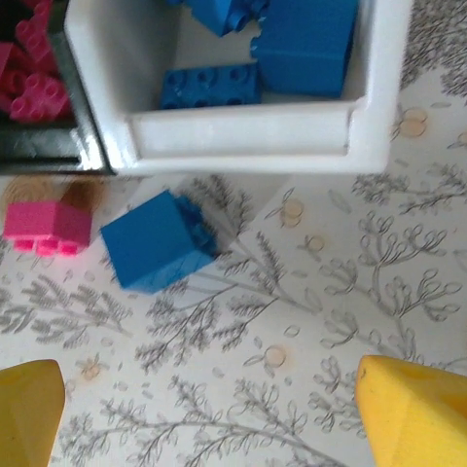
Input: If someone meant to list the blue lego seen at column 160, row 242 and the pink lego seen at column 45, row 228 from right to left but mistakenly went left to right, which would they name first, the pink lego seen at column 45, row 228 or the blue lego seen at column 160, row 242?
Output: the pink lego
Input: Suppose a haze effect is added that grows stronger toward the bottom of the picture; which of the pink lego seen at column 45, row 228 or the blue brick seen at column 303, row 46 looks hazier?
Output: the pink lego
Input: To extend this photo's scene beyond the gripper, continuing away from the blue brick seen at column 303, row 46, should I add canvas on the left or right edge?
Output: left
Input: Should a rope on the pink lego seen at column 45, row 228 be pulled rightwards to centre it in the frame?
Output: yes
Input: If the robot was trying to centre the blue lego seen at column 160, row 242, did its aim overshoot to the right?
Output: yes
